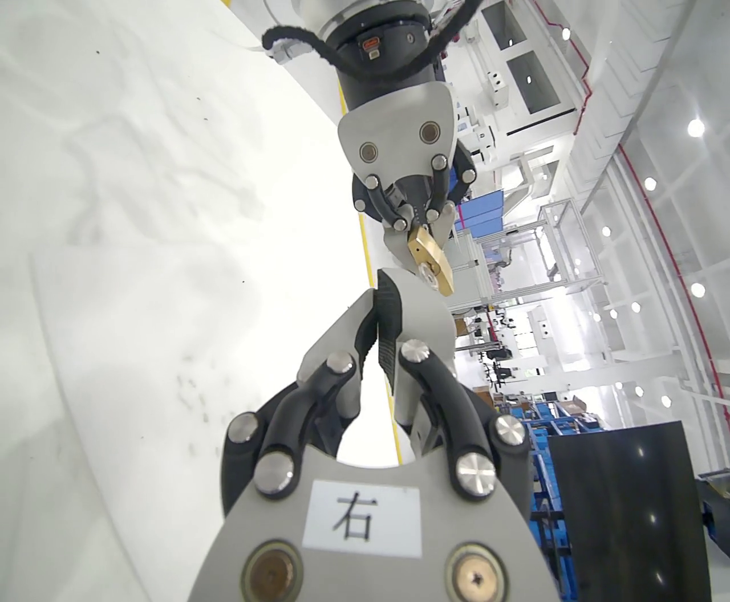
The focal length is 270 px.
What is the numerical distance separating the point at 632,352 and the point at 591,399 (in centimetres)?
150.3

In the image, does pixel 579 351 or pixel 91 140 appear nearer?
pixel 91 140

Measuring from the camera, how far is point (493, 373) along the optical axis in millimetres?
6527

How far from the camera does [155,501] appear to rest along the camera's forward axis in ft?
0.550

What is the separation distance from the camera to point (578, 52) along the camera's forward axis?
5269 millimetres

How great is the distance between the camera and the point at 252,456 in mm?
69

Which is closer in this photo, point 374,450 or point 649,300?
point 374,450

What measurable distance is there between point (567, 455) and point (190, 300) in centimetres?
220.7

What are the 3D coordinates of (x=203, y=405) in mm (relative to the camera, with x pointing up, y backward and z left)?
(-99, -217, 141)

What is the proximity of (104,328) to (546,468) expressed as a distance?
4.052 metres

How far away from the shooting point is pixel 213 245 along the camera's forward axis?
264 mm

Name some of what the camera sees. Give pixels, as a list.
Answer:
- round silver keyhole [425, 275]

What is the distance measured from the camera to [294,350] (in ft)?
1.079

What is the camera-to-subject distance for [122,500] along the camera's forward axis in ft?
0.498

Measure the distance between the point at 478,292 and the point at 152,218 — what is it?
3.227m

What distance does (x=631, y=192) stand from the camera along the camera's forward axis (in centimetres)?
552.7

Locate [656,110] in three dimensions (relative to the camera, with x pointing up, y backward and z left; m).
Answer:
(3.190, -4.481, -5.121)

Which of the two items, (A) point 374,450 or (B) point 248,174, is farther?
(A) point 374,450
